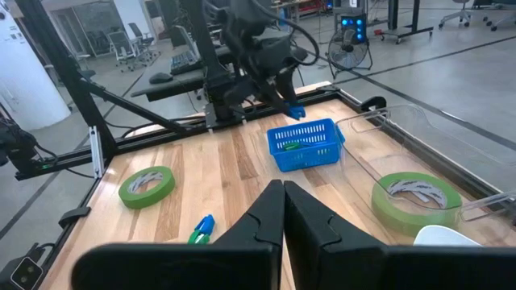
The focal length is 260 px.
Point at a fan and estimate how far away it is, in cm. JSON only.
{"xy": [348, 48], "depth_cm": 355.0}
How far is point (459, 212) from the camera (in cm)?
35.6
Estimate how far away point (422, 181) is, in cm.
43.1
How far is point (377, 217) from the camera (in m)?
0.406
